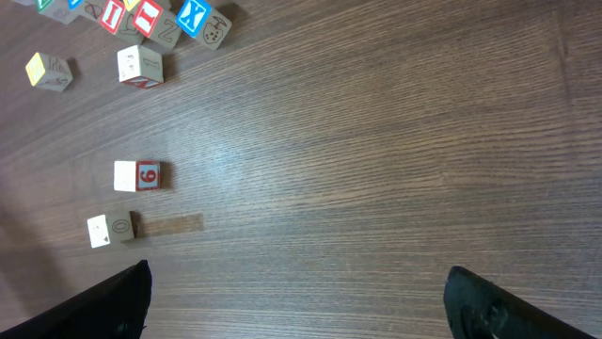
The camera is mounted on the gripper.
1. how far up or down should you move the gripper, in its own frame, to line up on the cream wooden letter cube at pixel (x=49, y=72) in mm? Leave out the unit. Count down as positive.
-29
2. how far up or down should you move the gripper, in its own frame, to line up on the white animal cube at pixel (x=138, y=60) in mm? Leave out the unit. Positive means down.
-45
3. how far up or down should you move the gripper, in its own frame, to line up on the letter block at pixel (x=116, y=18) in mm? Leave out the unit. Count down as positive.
-82
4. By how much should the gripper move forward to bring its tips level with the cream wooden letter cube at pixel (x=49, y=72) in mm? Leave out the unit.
287
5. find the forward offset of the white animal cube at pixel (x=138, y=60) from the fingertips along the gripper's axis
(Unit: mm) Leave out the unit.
228
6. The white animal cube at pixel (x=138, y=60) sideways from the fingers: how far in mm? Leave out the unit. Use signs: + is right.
-151
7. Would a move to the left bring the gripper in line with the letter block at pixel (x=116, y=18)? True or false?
True.
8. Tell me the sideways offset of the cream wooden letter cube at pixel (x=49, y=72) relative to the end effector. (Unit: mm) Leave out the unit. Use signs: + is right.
-287
